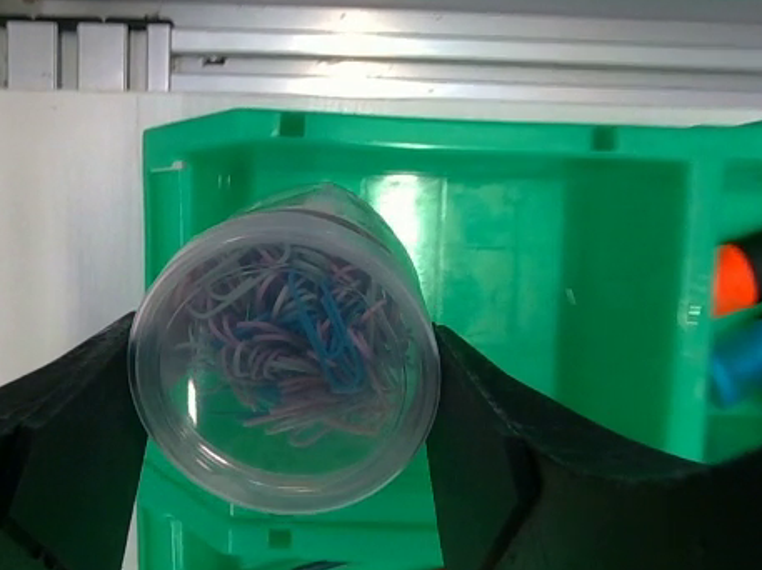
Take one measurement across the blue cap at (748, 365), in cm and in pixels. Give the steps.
Physical size ~ 2.7 cm
Opposite edges: (733, 330), (761, 394)
Size in the image = sqrt((761 - 733)**2 + (394 - 330)**2) = 70 px
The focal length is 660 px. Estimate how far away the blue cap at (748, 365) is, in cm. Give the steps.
Distance = focal length * physical size / size in the image = 660 * 2.7 / 70 = 25.5 cm
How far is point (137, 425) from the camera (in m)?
0.131
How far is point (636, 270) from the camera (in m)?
0.208
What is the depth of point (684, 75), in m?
0.291
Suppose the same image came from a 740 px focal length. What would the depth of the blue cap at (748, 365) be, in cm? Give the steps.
Distance = focal length * physical size / size in the image = 740 * 2.7 / 70 = 28.5 cm
